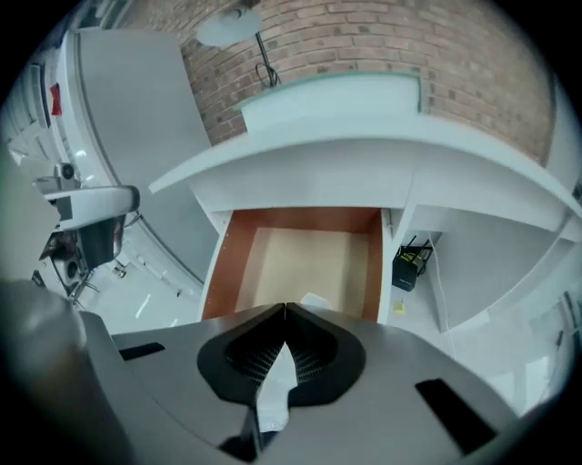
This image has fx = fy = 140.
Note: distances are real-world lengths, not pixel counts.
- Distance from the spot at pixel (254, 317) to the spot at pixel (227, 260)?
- 22.5cm
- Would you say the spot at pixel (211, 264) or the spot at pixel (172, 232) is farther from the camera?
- the spot at pixel (172, 232)
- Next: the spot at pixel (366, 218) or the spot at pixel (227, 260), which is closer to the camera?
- the spot at pixel (366, 218)
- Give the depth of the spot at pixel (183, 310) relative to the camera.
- 77.5cm
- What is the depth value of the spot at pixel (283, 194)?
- 17.1cm
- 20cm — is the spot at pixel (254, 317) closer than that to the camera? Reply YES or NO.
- YES
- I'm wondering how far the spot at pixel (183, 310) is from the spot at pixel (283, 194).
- 114.4cm
